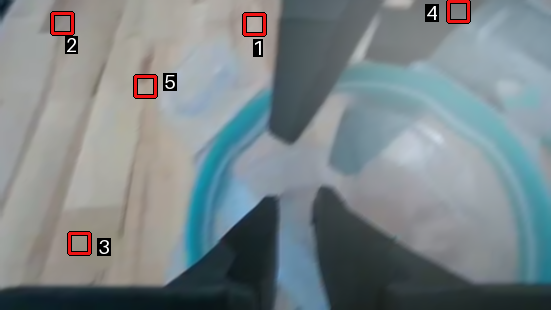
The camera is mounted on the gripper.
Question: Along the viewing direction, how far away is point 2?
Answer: Approximately 356 mm

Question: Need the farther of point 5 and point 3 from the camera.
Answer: Point 5

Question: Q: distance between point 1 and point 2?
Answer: Approximately 207 mm

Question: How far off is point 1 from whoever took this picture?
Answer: Approximately 322 mm

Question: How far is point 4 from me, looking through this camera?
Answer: Approximately 122 mm

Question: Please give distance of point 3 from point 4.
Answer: Approximately 238 mm

